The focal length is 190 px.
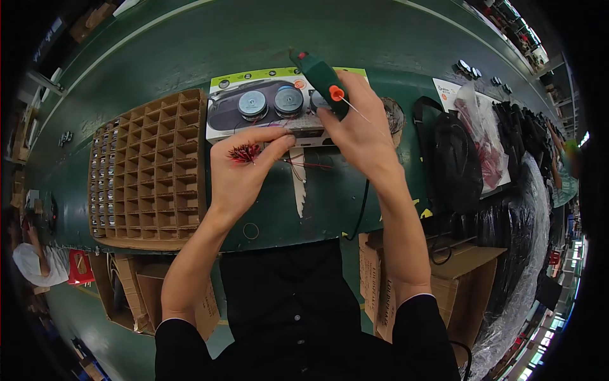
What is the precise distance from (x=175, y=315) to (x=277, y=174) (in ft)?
1.133

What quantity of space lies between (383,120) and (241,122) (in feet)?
0.673

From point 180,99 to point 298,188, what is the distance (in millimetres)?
333

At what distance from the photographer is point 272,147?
22.4 centimetres

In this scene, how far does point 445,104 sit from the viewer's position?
0.421 meters

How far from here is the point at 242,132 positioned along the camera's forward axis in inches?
8.42

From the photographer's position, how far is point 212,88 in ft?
0.945

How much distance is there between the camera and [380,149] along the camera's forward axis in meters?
0.200

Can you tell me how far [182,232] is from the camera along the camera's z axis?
33.0cm

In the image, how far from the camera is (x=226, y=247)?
0.367 meters

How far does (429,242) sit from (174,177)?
91.2 centimetres

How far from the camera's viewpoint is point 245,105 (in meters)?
0.263

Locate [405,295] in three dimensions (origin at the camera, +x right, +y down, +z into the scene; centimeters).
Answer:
(19.6, 19.0, 27.5)

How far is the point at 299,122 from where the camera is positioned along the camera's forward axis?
0.289m

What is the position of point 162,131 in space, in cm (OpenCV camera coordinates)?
(-30.7, -13.6, 34.9)

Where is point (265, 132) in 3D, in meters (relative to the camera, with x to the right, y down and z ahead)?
(-0.037, -0.068, 0.215)
